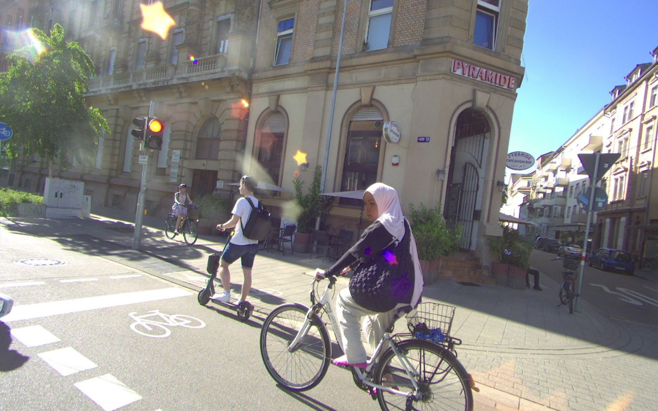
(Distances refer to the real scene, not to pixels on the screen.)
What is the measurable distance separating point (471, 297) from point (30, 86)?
696 inches

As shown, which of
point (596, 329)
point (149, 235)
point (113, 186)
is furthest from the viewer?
point (113, 186)

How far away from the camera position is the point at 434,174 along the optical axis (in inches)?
384

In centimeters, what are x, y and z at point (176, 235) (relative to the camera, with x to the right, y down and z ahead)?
(-480, 62, 1055)

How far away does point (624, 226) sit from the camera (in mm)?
28622

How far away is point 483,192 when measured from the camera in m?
10.5

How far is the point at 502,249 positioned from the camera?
10.0 meters

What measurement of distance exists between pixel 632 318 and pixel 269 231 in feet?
31.2

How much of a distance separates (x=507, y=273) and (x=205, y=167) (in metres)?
12.7

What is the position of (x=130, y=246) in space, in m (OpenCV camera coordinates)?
(-5.32, 0.80, 8.98)

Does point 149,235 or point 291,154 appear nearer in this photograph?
point 149,235

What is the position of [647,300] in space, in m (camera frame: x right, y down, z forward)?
(10.93, 2.85, 11.67)

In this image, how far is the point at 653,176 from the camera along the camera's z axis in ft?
82.4

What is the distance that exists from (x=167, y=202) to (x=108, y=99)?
813cm

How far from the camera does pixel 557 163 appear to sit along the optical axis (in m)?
49.8

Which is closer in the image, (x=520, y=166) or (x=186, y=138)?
(x=520, y=166)

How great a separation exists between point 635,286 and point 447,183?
11891mm

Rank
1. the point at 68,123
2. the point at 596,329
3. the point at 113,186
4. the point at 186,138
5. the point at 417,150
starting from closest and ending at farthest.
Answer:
the point at 596,329, the point at 417,150, the point at 68,123, the point at 186,138, the point at 113,186

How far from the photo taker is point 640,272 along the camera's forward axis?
23.2 meters

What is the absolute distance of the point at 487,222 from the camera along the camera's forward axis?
10.4m

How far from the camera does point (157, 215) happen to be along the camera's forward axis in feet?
54.8

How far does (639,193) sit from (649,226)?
22.5 feet

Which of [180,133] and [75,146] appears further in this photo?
[180,133]
